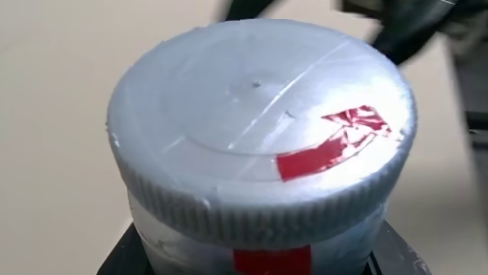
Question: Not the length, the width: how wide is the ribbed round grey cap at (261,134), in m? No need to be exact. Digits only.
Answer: 0.05

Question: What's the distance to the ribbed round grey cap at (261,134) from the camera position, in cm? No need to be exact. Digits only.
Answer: 6

